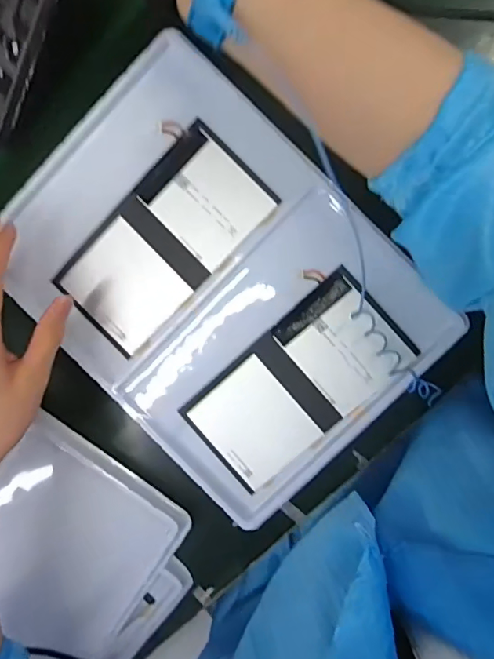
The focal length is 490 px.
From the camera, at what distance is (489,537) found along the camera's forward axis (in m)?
0.23

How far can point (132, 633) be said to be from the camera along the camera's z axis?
0.44 meters

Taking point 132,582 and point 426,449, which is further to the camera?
point 132,582

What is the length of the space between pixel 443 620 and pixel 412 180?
8.58 inches

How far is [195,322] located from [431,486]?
0.679 feet

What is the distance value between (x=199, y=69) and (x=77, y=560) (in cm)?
41.9

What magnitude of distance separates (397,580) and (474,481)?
0.223 ft

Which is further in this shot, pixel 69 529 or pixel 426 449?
pixel 69 529

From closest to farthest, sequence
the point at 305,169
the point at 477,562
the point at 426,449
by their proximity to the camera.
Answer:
the point at 477,562 → the point at 426,449 → the point at 305,169

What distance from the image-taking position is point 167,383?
40.1 cm

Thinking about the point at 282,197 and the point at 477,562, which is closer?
the point at 477,562

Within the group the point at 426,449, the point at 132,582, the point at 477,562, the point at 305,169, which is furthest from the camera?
the point at 132,582

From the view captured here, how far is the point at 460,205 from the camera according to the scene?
241 millimetres

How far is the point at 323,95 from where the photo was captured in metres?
0.29

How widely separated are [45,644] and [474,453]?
0.40 m

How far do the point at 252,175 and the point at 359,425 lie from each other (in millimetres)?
212

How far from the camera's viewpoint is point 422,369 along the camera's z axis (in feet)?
1.24

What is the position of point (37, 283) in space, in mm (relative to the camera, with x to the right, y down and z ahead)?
(-171, -38, 403)

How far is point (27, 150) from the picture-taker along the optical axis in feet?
1.33

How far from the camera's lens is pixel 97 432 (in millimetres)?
454

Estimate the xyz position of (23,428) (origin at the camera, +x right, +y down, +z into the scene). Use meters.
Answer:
(-0.148, 0.066, 0.329)

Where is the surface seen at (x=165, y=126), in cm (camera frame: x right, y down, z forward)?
(-6.3, -15.6, 38.0)

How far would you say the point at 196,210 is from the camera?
38.5 cm
